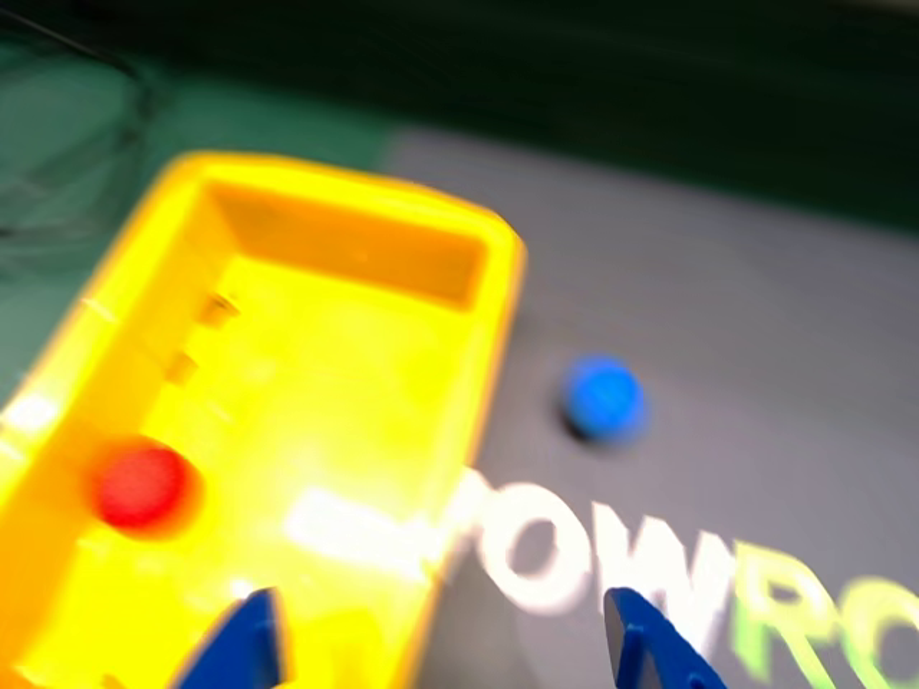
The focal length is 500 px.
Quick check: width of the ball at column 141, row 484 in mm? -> roughly 32 mm
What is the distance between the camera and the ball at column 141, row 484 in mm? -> Its depth is about 185 mm.
